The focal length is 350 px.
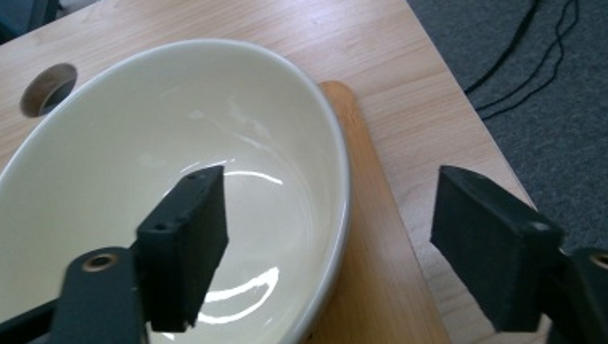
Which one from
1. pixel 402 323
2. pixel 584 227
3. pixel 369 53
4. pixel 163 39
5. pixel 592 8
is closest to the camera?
pixel 402 323

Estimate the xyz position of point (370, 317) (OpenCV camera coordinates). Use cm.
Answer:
(2.5, 5.4, 13.0)

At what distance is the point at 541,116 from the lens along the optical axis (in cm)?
83.4

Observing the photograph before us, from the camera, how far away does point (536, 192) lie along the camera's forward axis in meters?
0.77

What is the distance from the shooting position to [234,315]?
14.2 centimetres

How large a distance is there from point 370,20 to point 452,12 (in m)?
1.01

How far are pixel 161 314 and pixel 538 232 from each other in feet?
0.25

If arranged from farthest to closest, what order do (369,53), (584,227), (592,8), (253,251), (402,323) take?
(592,8) → (584,227) → (369,53) → (253,251) → (402,323)

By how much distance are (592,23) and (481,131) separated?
107.3 centimetres

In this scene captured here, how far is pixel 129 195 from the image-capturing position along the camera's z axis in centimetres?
16.3

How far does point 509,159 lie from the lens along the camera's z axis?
0.81 m

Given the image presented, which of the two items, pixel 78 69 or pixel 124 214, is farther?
pixel 78 69

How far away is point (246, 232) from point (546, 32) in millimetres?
1096

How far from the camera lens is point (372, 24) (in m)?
0.20

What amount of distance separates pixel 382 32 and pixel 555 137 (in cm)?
81.5

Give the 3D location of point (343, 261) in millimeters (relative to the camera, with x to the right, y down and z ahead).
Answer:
(16, 36, 141)

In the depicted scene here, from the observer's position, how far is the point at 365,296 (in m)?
0.13

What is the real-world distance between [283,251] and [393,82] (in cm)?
9.9

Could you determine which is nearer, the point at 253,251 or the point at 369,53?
the point at 253,251

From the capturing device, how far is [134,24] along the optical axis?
26.1 cm

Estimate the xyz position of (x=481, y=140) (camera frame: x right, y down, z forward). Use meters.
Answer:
(0.077, -0.014, 0.151)

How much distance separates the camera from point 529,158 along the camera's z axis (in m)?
0.80

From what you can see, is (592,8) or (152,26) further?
(592,8)
